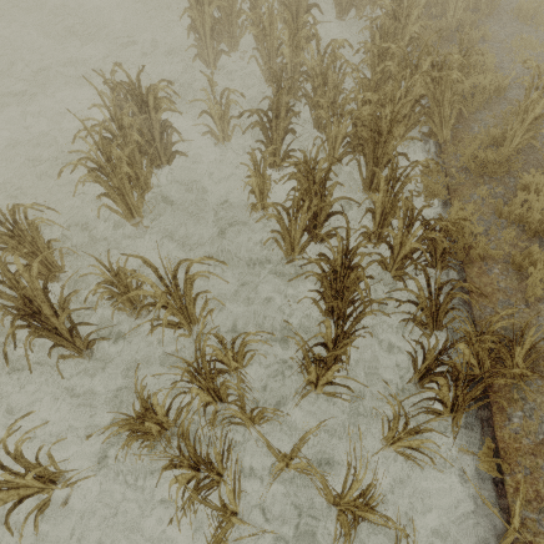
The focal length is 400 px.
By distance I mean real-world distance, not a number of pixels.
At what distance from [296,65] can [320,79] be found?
126 centimetres

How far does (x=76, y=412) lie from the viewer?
16.3 ft

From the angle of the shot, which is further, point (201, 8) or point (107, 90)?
point (107, 90)

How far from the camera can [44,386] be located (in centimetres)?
514

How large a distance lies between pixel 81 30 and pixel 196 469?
972 cm

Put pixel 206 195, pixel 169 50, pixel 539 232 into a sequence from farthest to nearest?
1. pixel 169 50
2. pixel 206 195
3. pixel 539 232

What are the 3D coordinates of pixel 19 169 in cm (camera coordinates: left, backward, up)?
(422, -710, 173)

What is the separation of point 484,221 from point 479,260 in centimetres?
71

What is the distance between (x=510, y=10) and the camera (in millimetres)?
8927

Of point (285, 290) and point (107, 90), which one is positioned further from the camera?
point (107, 90)

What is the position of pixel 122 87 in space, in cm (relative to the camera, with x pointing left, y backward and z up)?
(205, -575, 256)

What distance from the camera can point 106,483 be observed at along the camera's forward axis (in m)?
4.53

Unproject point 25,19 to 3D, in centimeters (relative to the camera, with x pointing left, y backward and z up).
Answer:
(557, -960, 576)

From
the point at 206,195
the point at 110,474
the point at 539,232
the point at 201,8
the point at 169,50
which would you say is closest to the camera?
the point at 110,474

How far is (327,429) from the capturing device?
4709mm

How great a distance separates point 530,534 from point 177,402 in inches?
158

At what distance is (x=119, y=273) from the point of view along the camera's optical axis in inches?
185

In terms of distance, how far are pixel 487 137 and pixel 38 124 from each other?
26.2 feet

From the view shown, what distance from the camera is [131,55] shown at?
28.9 feet

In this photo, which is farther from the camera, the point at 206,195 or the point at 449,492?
the point at 206,195

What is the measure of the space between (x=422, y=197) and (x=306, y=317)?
9.59ft

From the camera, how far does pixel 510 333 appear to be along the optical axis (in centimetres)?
482

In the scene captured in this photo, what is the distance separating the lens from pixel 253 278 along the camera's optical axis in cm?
583
